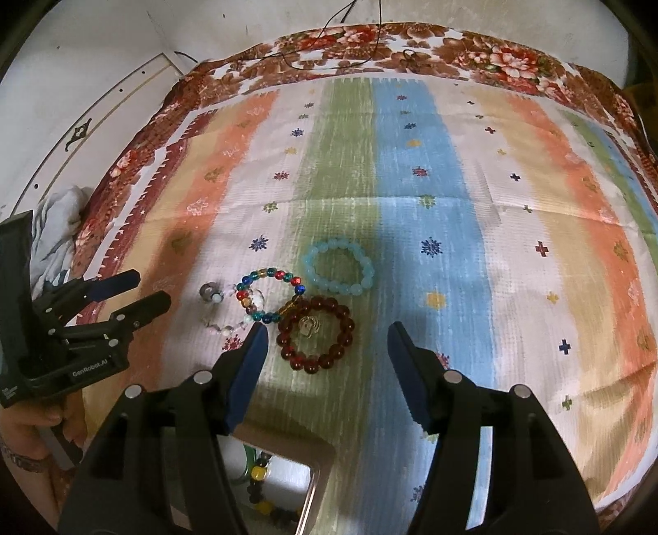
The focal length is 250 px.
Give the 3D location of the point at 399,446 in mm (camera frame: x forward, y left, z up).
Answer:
(160, -56, -145)

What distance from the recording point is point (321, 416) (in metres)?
0.186

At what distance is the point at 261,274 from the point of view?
0.261 meters

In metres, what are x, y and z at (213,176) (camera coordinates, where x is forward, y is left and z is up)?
(0.373, 0.194, 0.150)

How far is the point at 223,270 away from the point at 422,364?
24.9cm

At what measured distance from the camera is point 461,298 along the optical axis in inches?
8.35

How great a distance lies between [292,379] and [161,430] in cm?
16.0

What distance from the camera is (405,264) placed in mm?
240

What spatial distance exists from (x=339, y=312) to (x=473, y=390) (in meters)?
0.167

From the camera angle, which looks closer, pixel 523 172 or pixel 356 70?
pixel 523 172

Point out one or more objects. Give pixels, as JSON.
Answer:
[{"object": "pale pink bead bracelet", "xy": [226, 329]}, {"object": "grey rag", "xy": [57, 222]}, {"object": "light blue bead bracelet", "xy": [337, 268]}, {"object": "multicoloured bead bracelet", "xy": [269, 294]}, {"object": "dark red bead bracelet", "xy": [316, 338]}, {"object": "silver ring", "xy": [207, 291]}]

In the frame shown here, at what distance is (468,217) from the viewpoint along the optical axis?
250 millimetres

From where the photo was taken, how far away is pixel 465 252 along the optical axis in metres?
0.233

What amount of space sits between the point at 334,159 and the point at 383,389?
0.967 ft

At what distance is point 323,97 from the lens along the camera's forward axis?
44.3 centimetres

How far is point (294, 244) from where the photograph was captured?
0.275 meters

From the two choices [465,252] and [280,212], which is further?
[280,212]

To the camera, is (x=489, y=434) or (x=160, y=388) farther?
(x=160, y=388)
